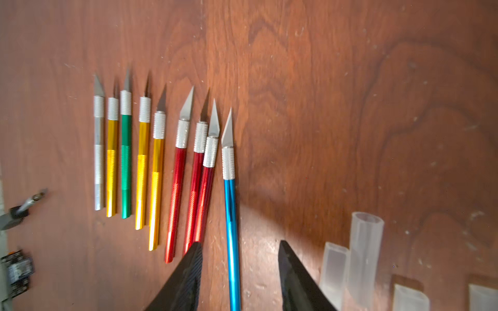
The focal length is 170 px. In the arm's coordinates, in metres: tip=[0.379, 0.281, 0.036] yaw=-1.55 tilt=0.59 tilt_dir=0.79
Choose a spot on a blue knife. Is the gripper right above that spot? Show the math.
Blue knife: at (230, 205)
Going straight down, the gripper lands at: (257, 231)
Gap right in the image ≈ -0.019 m
Gap up in the image ≈ 0.014 m
Image right, in the arm's axes = (cos(yaw), sin(yaw)) = (cos(-1.55), sin(-1.55)) = (0.021, -1.000)
Image up, in the arm's axes = (-sin(yaw), cos(yaw)) = (1.000, 0.021)
Move = gap right × image right + gap up × image up = -0.019 × (0.021, -1.000) + 0.014 × (1.000, 0.021) = (0.014, 0.019) m
Goal = tip + move = (0.379, 0.281) + (0.014, 0.019) = (0.393, 0.300) m
Length of the move = √(0.014² + 0.019²) = 0.024 m
Lined up (within 0.02 m)? 0.024 ≥ 0.02, so no
